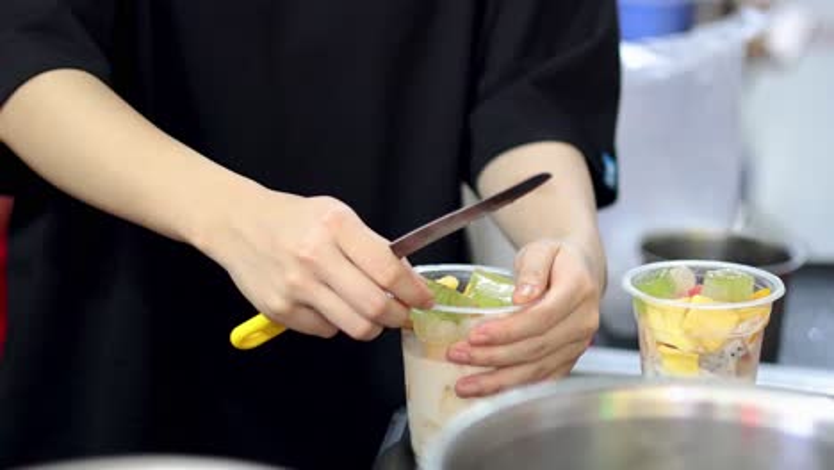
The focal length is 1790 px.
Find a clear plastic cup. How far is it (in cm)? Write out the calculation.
Location: (433, 360)
Opposite edges: (417, 460), (466, 266)
Apparent size = √((466 − 417)² + (460 − 266)²) = 200 px
Real size ≈ 11.8 cm
Distance from the camera = focal length × real size / apparent size = 1790 × 11.8 / 200 = 105.6 cm
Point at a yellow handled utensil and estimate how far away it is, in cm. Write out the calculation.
Location: (401, 248)
Opposite edges: (234, 344), (547, 173)
Apparent size = √((547 − 234)² + (344 − 173)²) = 357 px
Real size ≈ 20.6 cm
Distance from the camera = focal length × real size / apparent size = 1790 × 20.6 / 357 = 103.3 cm
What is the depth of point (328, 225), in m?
1.007
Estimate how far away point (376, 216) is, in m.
1.303
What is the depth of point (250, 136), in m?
1.257
